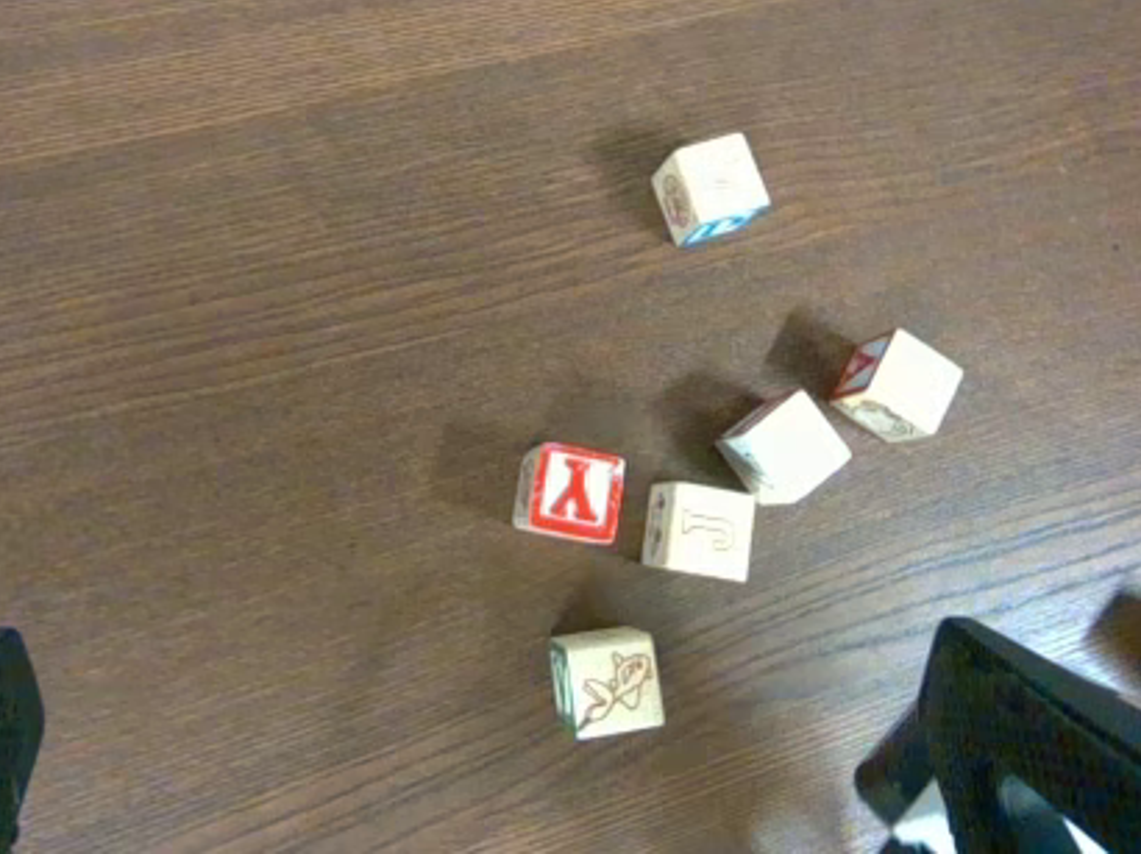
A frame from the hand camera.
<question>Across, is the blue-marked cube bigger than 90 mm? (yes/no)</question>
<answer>No</answer>
